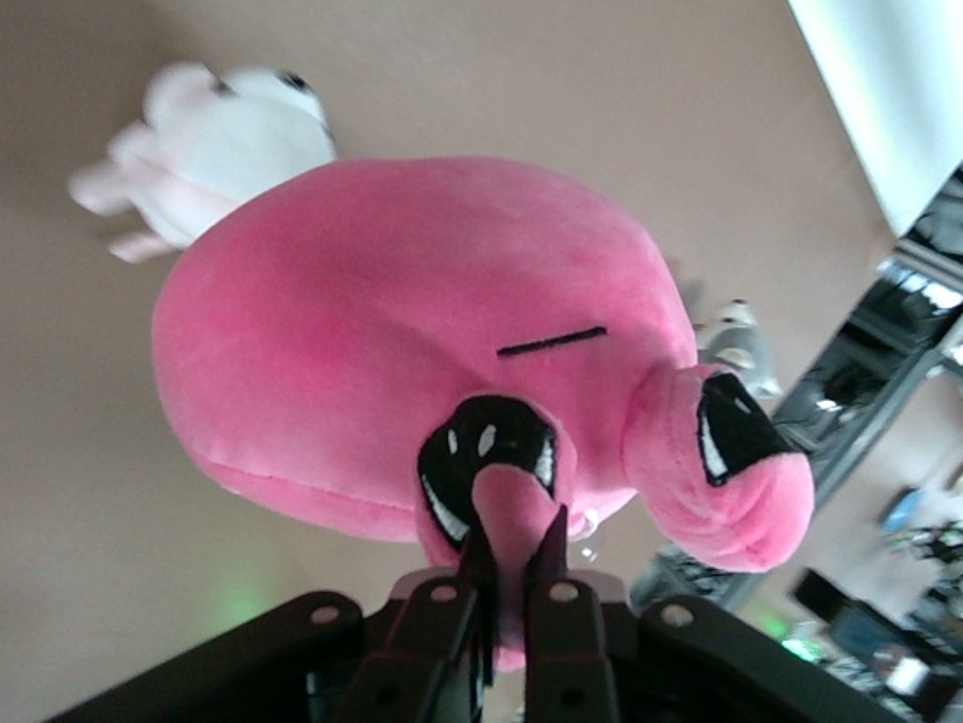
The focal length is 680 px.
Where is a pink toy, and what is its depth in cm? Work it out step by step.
Pixel: (426, 350)
Opposite edges: (190, 251), (811, 500)
Apparent size = √((811 - 190)² + (500 - 251)²) = 669 px
Physical size ≈ 18.1 cm
Distance = focal length · physical size / apparent size = 680 · 18.1 / 669 = 18.4 cm
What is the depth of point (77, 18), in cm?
41.8
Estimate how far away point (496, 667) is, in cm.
13.6
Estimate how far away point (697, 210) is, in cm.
86.8
